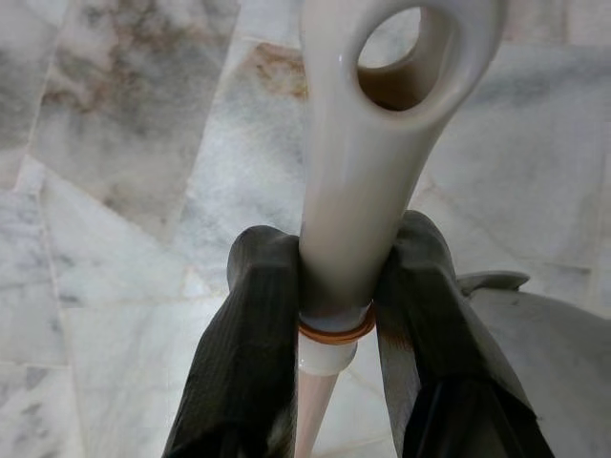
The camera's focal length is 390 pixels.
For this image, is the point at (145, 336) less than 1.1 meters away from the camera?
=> Yes
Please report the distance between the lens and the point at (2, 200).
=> Roughly 0.722 meters
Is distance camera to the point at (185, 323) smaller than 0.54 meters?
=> No
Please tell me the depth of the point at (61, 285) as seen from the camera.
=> Roughly 0.717 meters
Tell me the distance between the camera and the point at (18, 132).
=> Roughly 0.715 meters
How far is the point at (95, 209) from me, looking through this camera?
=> Roughly 0.704 meters
